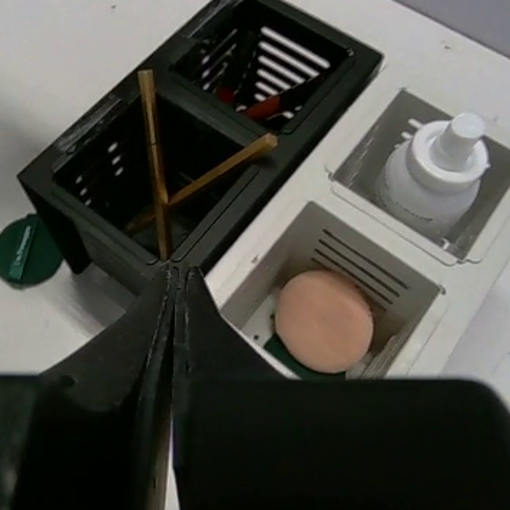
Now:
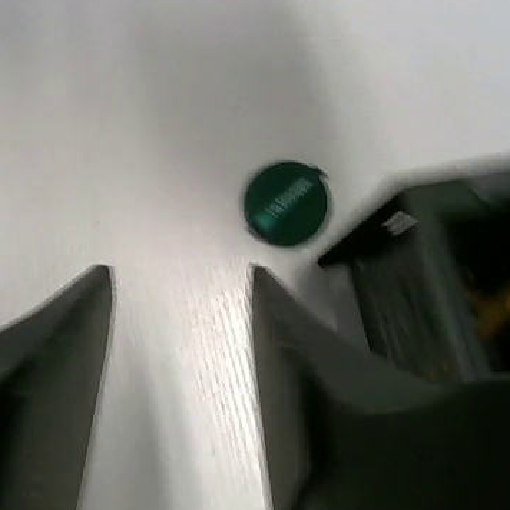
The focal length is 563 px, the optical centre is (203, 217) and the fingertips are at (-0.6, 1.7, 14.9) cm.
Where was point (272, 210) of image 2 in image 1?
[16, 261]
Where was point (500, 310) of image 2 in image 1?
[160, 207]
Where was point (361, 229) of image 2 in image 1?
[52, 229]
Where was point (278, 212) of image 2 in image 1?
[19, 260]
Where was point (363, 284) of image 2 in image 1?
[97, 260]
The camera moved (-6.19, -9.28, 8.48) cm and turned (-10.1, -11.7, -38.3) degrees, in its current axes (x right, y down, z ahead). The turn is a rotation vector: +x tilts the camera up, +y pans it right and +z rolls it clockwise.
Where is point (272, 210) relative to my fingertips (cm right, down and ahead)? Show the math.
In image 1: (16, 261)
Lens distortion: small
Without the rotation = (16, 261) rotated by (10.1, 11.7, 38.3) degrees = (171, 83)
Disparity in y = 83 − 210 = -127 px
Pixels from centre = 83 − 217 = -134 px
Depth = (focal length × move down − pixels from centre × move ahead) ÷ disparity = (563 × (-9.28) − (-134) × 8.48) ÷ (-127) = (-5224.64 − (-1136.32)) ÷ (-127) = -4088.32 ÷ (-127) = 32.2 cm
Right of the camera = (x − centre x) × depth ÷ focal length = (272 − 203) × 32.2 ÷ 563 = 3.9 cm
Down from the camera = (y − centre y) × depth ÷ focal length = (210 − 217) × 32.2 ÷ 563 = -0.4 cm
Offset = (right, down, depth) − fingertips = (3.9, -0.4, 32.2) − (-0.6, 1.7, 14.9) = (4.5, -2.1, 17.3) cm
If I closed now, would that point be between the fingertips? no
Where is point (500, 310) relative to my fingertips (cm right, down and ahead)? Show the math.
In image 1: (160, 207)
Lens distortion: small
Without the rotation = (160, 207) rotated by (10.1, 11.7, 38.3) degrees = (316, 126)
Disparity in x = 316 − 500 = -184 px
Pixels from centre = 316 − 203 = 113 px
Depth = (focal length × move right − pixels from centre × move ahead) ÷ disparity = (563 × (-6.19) − 113 × 8.48) ÷ (-184) = (-3484.97 − 958.24) ÷ (-184) = -4443.21 ÷ (-184) = 24.1 cm
Right of the camera = (x − centre x) × depth ÷ focal length = (500 − 203) × 24.1 ÷ 563 = 12.7 cm
Down from the camera = (y − centre y) × depth ÷ focal length = (310 − 217) × 24.1 ÷ 563 = 4.0 cm
Offset = (right, down, depth) − fingertips = (12.7, 4.0, 24.1) − (-0.6, 1.7, 14.9) = (13.3, 2.3, 9.2) cm
If I closed now, would that point be between the fingertips? no
